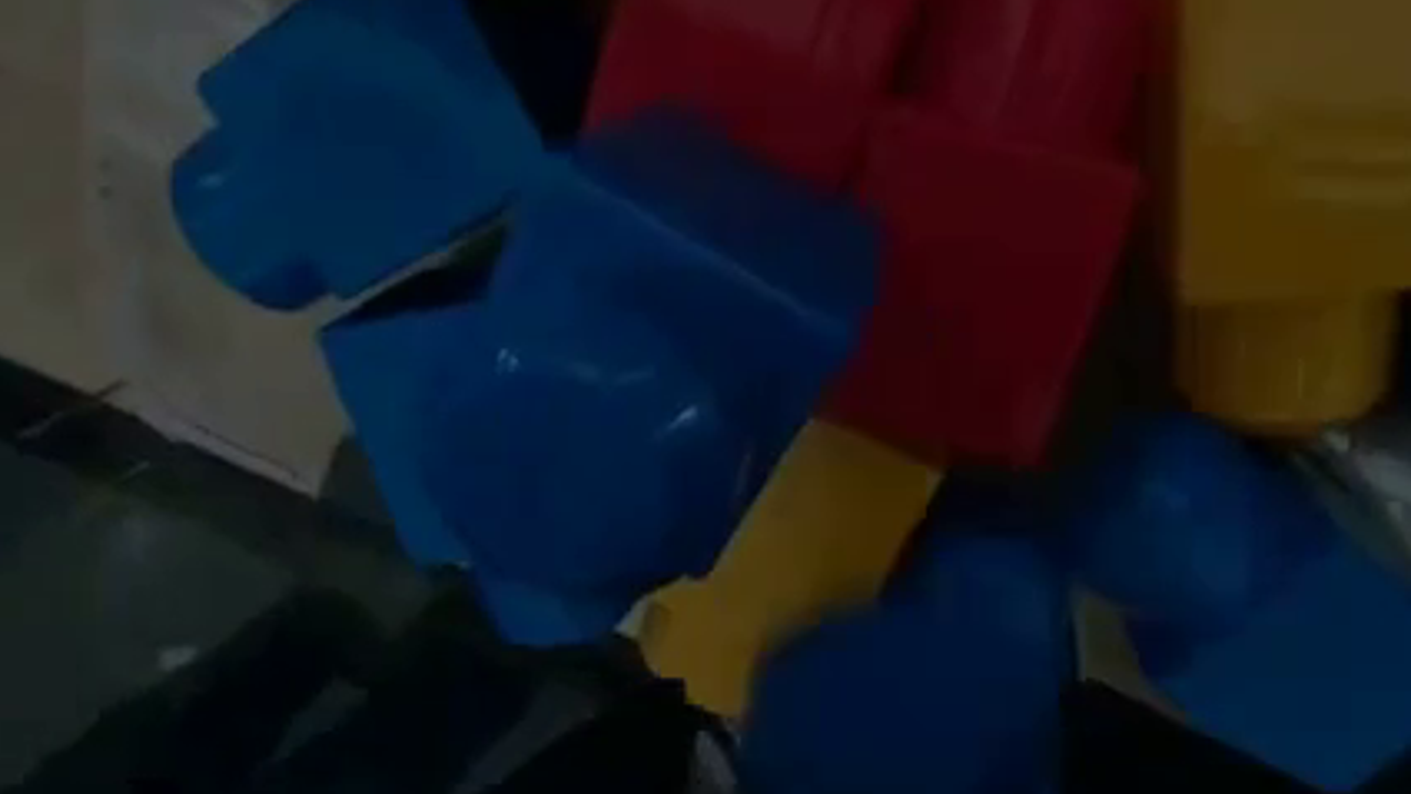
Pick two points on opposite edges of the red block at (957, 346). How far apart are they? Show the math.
Real size: about 3.9 cm
Endpoints: (930, 460), (1008, 144)
Apparent size = sqrt((1008 - 930)^2 + (460 - 144)^2) = 325 px
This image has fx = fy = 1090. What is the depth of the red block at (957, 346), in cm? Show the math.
Distance from the camera = focal length * real size / apparent size = 1090 * 3.9 / 325 = 13.1 cm
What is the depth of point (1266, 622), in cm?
13.9
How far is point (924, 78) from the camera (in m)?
0.119
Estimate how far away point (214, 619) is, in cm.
23.0
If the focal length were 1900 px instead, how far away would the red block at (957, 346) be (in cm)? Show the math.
Distance from the camera = focal length * real size / apparent size = 1900 * 3.9 / 325 = 22.8 cm
